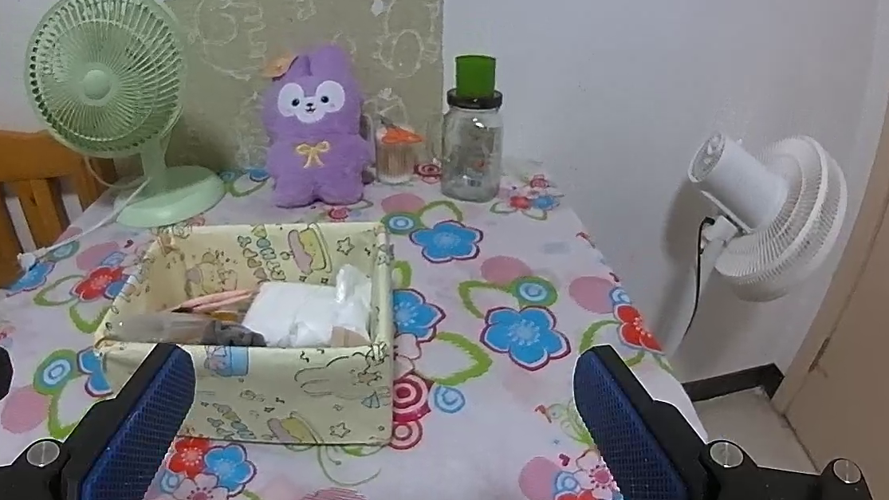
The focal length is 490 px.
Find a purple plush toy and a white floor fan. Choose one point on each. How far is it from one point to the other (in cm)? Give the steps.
Purple plush toy: at (317, 154), depth: about 61.9 cm
White floor fan: at (778, 201), depth: about 56.9 cm
Offset across the image: about 68.8 cm
Depth offset = 61.9 - 56.9 = 5.0 cm
Total distance = sqrt(offset across the image^2 + depth offset^2) = sqrt(68.8^2 + 5.0^2) = 69.0 cm
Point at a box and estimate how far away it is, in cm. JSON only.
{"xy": [282, 395], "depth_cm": 28.3}
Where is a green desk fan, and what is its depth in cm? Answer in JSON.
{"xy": [105, 53], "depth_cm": 46.5}
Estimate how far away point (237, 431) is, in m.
0.304
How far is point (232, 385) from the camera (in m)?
0.280
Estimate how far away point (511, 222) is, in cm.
59.0
